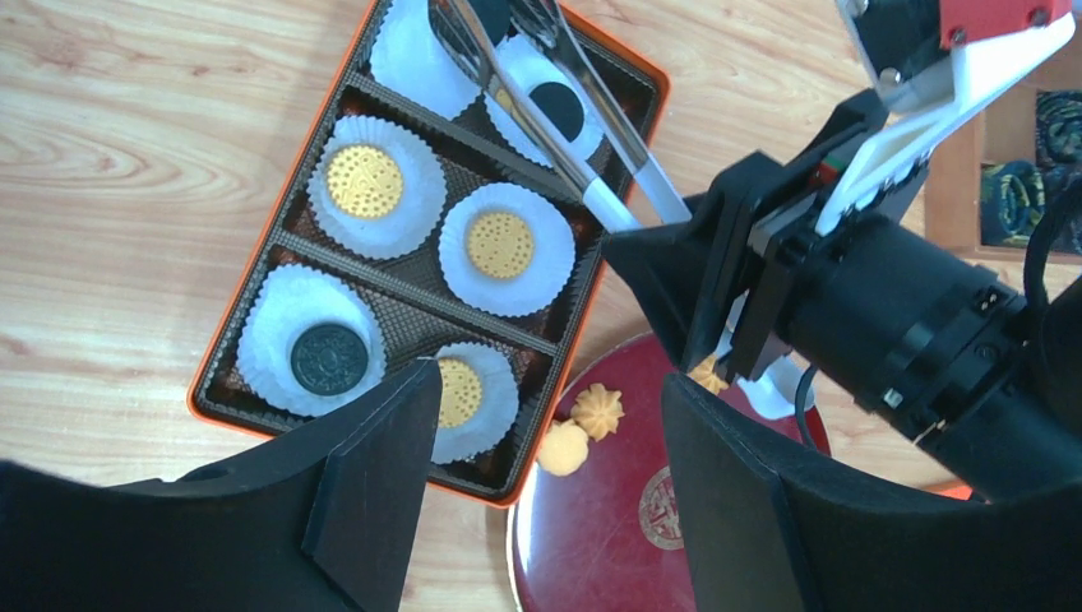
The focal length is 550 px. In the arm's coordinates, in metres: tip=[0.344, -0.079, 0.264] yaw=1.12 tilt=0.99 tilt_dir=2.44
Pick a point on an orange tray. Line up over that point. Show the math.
Orange tray: at (426, 321)
Where the gripper would land: (423, 360)
Gap right in the image ≈ 0.000 m
Gap up in the image ≈ 0.025 m
Image right, in the arm's axes = (cos(yaw), sin(yaw)) = (cos(1.12), sin(1.12)) = (0.436, 0.900)
Image up, in the arm's axes = (-sin(yaw), cos(yaw)) = (-0.900, 0.436)
Move = gap right × image right + gap up × image up = 0.000 × (0.436, 0.900) + 0.025 × (-0.900, 0.436) = (-0.023, 0.011) m
Goal = tip + move = (0.344, -0.079) + (-0.023, 0.011) = (0.321, -0.068) m
Length of the move = √((-0.023)² + 0.011²) = 0.025 m
Lined up before moving (within 0.02 m)? 0.025 ≥ 0.02, so no
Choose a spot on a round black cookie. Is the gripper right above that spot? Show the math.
Round black cookie: at (328, 356)
Where the gripper would land: (423, 360)
Gap right in the image ≈ -0.061 m
Gap up in the image ≈ 0.002 m
Image right, in the arm's axes = (cos(yaw), sin(yaw)) = (cos(1.12), sin(1.12)) = (0.436, 0.900)
Image up, in the arm's axes = (-sin(yaw), cos(yaw)) = (-0.900, 0.436)
Move = gap right × image right + gap up × image up = -0.061 × (0.436, 0.900) + 0.002 × (-0.900, 0.436) = (-0.028, -0.054) m
Goal = tip + move = (0.344, -0.079) + (-0.028, -0.054) = (0.316, -0.133) m
Length of the move = √((-0.028)² + (-0.054)²) = 0.061 m
Lined up (within 0.02 m)? 0.061 ≥ 0.02, so no
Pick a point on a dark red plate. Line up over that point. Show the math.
Dark red plate: at (595, 542)
Where the gripper would land: (423, 360)
Gap right in the image ≈ 0.136 m
Gap up in the image ≈ -0.139 m
Image right, in the arm's axes = (cos(yaw), sin(yaw)) = (cos(1.12), sin(1.12)) = (0.436, 0.900)
Image up, in the arm's axes = (-sin(yaw), cos(yaw)) = (-0.900, 0.436)
Move = gap right × image right + gap up × image up = 0.136 × (0.436, 0.900) + (-0.139) × (-0.900, 0.436) = (0.184, 0.062) m
Goal = tip + move = (0.344, -0.079) + (0.184, 0.062) = (0.528, -0.017) m
Length of the move = √(0.184² + 0.062²) = 0.194 m
Lined up before moving (within 0.02 m)? 0.194 ≥ 0.02, so no
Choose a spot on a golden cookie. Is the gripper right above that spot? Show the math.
Golden cookie: at (366, 185)
Where the gripper would land: (423, 360)
Gap right in the image ≈ -0.042 m
Gap up in the image ≈ 0.113 m
Image right, in the arm's axes = (cos(yaw), sin(yaw)) = (cos(1.12), sin(1.12)) = (0.436, 0.900)
Image up, in the arm's axes = (-sin(yaw), cos(yaw)) = (-0.900, 0.436)
Move = gap right × image right + gap up × image up = -0.042 × (0.436, 0.900) + 0.113 × (-0.900, 0.436) = (-0.120, 0.011) m
Goal = tip + move = (0.344, -0.079) + (-0.120, 0.011) = (0.224, -0.068) m
Length of the move = √((-0.120)² + 0.011²) = 0.121 m
Lined up (within 0.02 m)? 0.121 ≥ 0.02, so no
